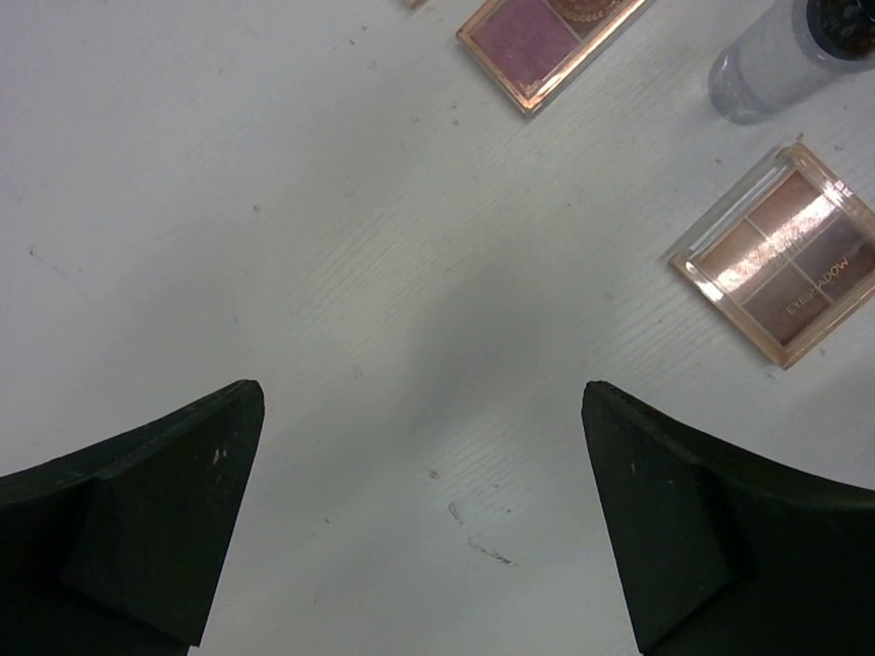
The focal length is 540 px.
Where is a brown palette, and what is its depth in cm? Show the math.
Position in the image: (786, 253)
Edges: (727, 193), (849, 315)
Apparent span = sqrt((849 - 727)^2 + (315 - 193)^2) = 173 px
Actual span: about 7.1 cm
Depth = focal length * actual span / apparent span = 540 * 7.1 / 173 = 22.2 cm
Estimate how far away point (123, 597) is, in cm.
8.6
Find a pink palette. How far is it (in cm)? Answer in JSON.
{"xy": [548, 34], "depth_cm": 22.1}
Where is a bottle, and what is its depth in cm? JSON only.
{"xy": [786, 62], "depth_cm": 16.6}
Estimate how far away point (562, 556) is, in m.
0.26
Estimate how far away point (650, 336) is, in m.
0.24
